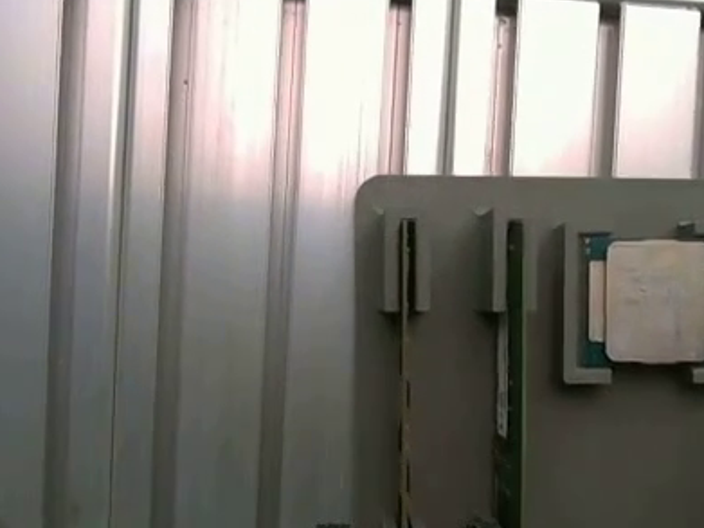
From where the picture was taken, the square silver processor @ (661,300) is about 9.7 inches away.
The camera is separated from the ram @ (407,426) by 9.9 inches.
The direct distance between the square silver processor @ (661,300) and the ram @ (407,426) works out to 3.9 inches.
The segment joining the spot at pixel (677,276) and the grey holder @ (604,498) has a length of 3.4 inches.
